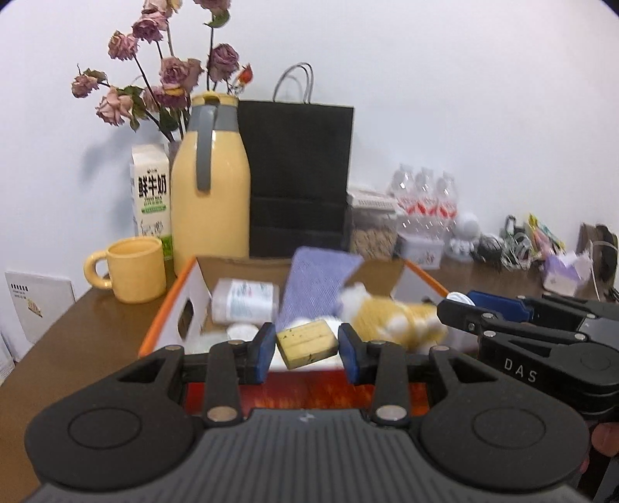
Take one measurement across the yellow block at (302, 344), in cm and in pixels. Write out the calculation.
Real size ≈ 2.8 cm
Edge pixels: (280, 352), (334, 334)
Size in pixels = √((334 − 280)² + (352 − 334)²) = 57 px
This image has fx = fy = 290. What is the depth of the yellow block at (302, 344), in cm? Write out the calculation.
Depth = focal length × real size ÷ size in pixels = 290 × 2.8 ÷ 57 = 14.2 cm
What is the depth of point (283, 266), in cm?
41.0
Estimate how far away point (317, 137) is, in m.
0.534
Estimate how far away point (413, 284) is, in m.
0.411
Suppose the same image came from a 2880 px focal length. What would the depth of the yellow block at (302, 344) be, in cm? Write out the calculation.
Depth = focal length × real size ÷ size in pixels = 2880 × 2.8 ÷ 57 = 141.5 cm
